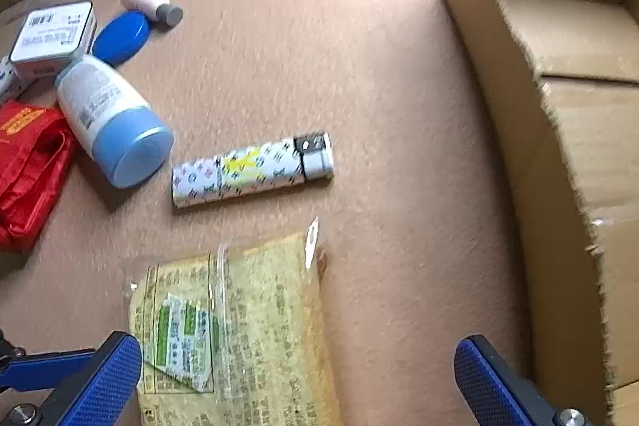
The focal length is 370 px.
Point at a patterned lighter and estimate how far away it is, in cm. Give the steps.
Pixel: (252, 170)
Opposite edges: (247, 147), (255, 194)
Size in pixels = sqrt((255 - 247)^2 + (194 - 147)^2) = 48 px
Actual size: about 2.4 cm
Depth = focal length * actual size / size in pixels = 370 * 2.4 / 48 = 18.5 cm
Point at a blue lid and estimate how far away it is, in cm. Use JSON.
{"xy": [121, 36], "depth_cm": 23.4}
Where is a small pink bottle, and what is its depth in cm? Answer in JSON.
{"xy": [150, 4], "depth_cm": 23.2}
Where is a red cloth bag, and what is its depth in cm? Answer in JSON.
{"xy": [14, 178], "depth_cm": 18.4}
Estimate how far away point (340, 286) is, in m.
0.16
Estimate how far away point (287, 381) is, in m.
0.12
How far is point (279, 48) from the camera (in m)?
0.21
